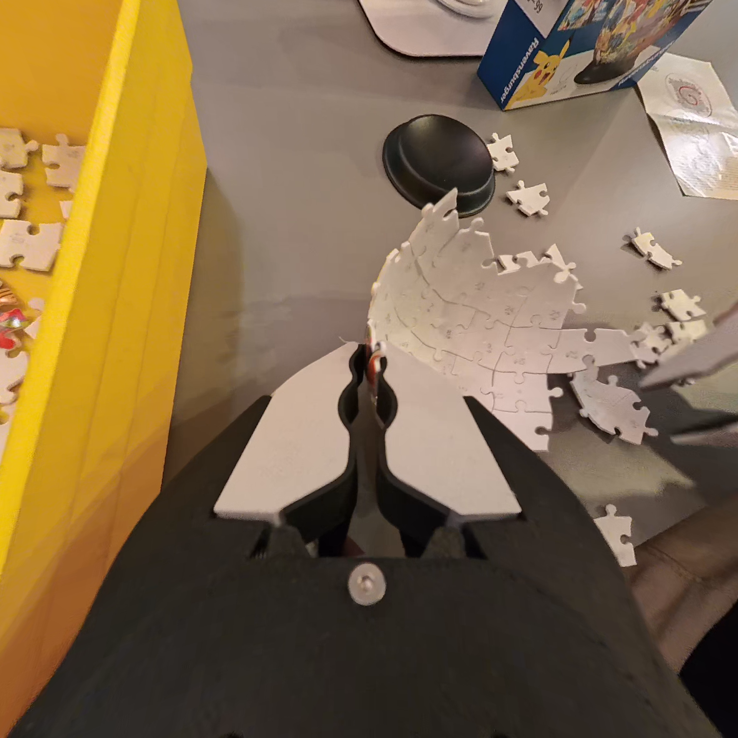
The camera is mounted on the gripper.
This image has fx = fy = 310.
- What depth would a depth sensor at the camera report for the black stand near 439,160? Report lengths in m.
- 0.218 meters
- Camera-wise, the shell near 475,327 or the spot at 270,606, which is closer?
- the spot at 270,606
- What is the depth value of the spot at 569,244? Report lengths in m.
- 0.241 meters
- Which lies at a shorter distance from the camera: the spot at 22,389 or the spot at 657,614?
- the spot at 22,389
